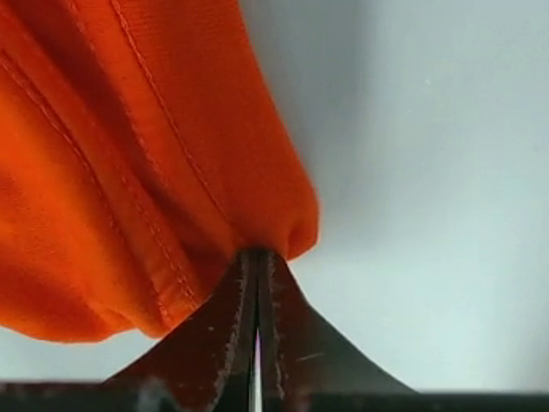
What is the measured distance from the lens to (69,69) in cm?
12.7

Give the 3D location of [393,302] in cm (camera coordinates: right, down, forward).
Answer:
(3.7, 3.1, 19.5)

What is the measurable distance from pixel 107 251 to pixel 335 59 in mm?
70

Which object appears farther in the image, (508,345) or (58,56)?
(508,345)

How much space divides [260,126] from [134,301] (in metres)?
0.054

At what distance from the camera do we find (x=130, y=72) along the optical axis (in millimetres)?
127

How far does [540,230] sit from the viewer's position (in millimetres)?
176

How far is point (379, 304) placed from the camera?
0.640ft

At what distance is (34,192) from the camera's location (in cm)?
13.8

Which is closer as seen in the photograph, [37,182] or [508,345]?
[37,182]

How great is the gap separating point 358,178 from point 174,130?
5.4cm

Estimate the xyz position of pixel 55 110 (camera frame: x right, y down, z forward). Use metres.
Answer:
(-0.048, -0.021, 0.128)

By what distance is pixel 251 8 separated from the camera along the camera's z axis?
0.443 feet

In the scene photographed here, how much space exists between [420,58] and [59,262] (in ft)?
0.330

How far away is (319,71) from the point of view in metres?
0.145

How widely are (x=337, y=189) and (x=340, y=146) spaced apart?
0.045 ft

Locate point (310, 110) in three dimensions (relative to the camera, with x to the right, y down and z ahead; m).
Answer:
(0.008, -0.024, 0.151)

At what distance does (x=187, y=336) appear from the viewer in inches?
3.79

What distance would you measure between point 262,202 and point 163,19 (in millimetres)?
48

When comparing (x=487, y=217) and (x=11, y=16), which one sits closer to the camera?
(x=11, y=16)

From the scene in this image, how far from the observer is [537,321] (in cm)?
20.0
